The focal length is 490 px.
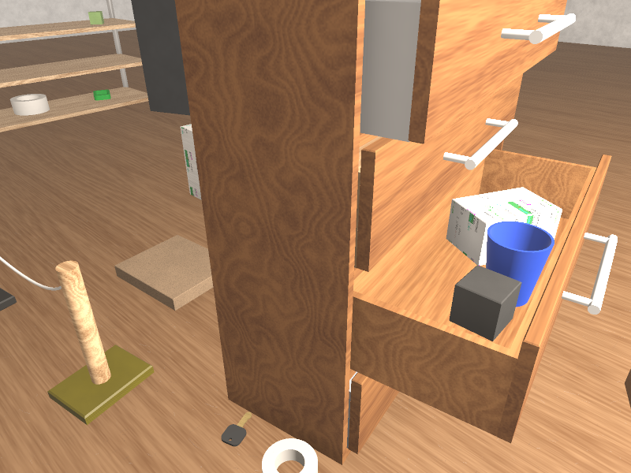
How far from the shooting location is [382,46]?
32.6cm

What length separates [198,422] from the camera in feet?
1.92

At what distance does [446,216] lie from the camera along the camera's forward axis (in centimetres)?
68.6

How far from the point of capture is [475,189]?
0.79 meters

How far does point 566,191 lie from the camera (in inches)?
28.97

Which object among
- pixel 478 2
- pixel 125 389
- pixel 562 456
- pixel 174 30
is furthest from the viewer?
pixel 174 30

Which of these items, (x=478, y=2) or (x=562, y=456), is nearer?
(x=478, y=2)

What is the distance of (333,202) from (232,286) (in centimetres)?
17.9

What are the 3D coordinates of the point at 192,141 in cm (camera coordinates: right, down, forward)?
(-27.0, -20.8, 106.1)

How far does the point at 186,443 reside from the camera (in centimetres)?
56.0

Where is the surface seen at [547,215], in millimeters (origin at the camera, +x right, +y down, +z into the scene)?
(304, -27, 636)

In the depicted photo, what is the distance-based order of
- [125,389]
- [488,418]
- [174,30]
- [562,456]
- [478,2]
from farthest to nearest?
[174,30], [125,389], [562,456], [488,418], [478,2]

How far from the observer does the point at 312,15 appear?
0.33 meters

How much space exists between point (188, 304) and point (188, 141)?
43.7cm

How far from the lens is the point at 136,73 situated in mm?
2387

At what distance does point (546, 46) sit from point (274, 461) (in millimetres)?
595

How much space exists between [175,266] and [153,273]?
1.52 inches

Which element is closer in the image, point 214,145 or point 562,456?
point 214,145

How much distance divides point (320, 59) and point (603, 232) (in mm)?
879

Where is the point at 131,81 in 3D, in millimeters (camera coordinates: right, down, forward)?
(-847, -713, 2233)

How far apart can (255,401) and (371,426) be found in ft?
0.46

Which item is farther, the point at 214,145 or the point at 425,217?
the point at 425,217

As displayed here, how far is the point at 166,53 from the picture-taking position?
3.999ft
